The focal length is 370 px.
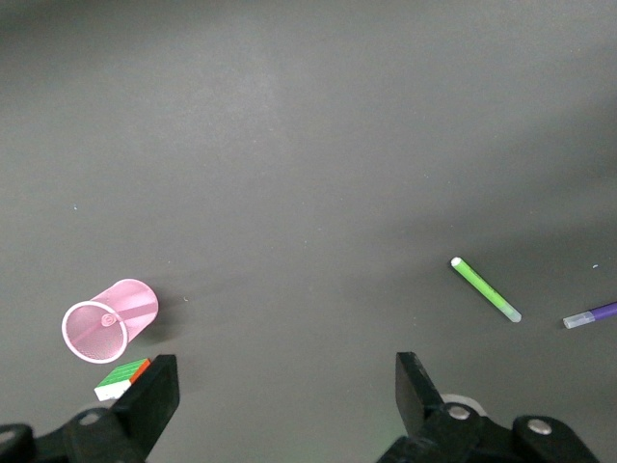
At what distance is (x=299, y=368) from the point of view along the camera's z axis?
1.927 feet

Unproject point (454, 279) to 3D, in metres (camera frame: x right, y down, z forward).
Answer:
(0.204, 0.062, 0.533)

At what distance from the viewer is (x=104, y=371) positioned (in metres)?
0.62

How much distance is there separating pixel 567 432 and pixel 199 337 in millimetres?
559

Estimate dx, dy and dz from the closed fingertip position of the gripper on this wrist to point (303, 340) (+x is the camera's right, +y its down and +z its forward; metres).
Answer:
(-0.002, 0.098, 0.411)

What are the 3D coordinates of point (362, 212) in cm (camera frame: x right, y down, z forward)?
(7.1, -3.2, 52.1)

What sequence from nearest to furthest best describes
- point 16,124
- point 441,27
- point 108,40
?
point 441,27 < point 108,40 < point 16,124

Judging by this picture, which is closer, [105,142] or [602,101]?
[602,101]

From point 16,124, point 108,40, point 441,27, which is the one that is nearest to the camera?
point 441,27

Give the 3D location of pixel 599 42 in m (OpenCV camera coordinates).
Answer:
(0.348, -0.233, 0.450)

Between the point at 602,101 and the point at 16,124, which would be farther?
the point at 16,124

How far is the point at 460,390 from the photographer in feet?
1.88

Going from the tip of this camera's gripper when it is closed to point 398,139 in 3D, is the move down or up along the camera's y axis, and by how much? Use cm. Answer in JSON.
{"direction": "up", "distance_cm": 18.9}

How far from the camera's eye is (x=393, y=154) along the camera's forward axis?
1.635 ft

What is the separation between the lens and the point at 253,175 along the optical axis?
520 mm

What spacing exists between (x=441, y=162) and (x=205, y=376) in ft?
1.59

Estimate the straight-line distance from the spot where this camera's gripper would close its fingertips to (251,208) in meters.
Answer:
0.39

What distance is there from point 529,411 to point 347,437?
0.29 metres

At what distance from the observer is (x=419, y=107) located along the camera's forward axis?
1.581ft

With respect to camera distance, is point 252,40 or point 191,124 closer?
point 252,40

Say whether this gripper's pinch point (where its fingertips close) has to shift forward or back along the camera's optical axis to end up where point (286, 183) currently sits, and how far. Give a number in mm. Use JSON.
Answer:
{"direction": "forward", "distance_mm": 355}

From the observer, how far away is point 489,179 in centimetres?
49.7

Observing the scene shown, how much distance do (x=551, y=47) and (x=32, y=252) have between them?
78.1cm

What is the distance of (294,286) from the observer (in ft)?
1.82

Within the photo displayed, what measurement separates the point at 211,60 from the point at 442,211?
0.37 m

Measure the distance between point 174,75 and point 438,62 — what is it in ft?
1.13

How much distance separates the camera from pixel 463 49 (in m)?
0.46
